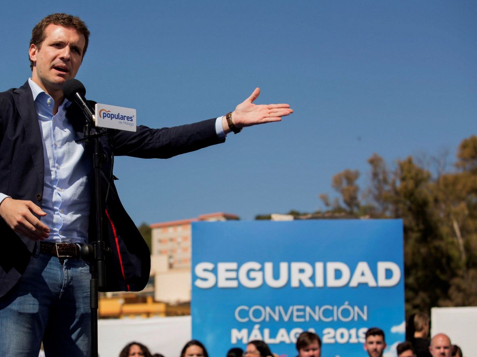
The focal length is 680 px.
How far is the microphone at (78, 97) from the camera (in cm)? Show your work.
Edges: (72, 78), (90, 122)
True span across the line of sight ≈ 18.9 cm
Span in pixels = sqrt((90 - 72)^2 + (122 - 78)^2) = 48 px
Depth = focal length * true span / span in pixels = 680 * 18.9 / 48 = 267.7 cm
